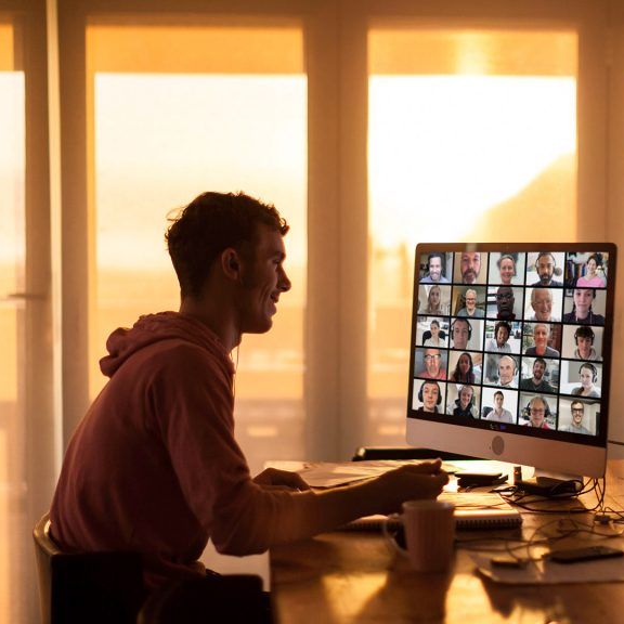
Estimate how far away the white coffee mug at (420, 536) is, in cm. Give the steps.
Edges: (424, 500), (424, 572)
Real size ≈ 11.0 cm
Apparent size = 572 − 500 = 72 px
Focal length ≈ 980 px
Distance = focal length × real size ÷ apparent size = 980 × 11.0 ÷ 72 = 149.7 cm
